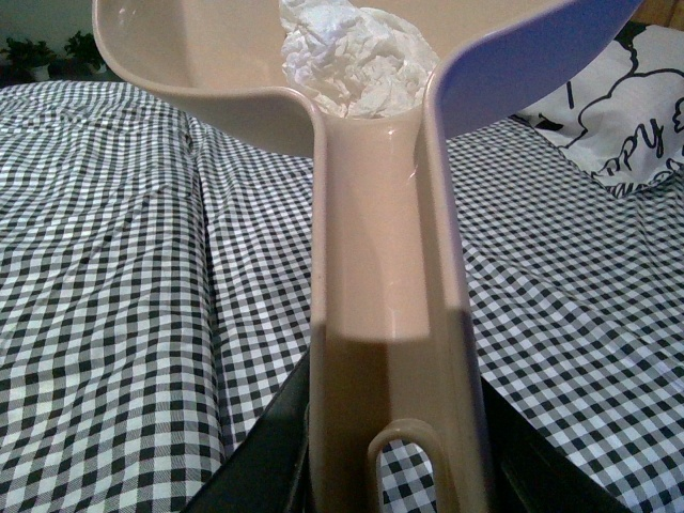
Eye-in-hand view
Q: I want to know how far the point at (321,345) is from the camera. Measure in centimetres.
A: 7.6 centimeters.
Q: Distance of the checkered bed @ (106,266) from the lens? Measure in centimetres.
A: 50.1 centimeters.
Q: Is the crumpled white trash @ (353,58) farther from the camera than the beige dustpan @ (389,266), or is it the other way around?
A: The crumpled white trash.
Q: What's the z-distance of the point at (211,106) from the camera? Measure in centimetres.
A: 11.9 centimeters.
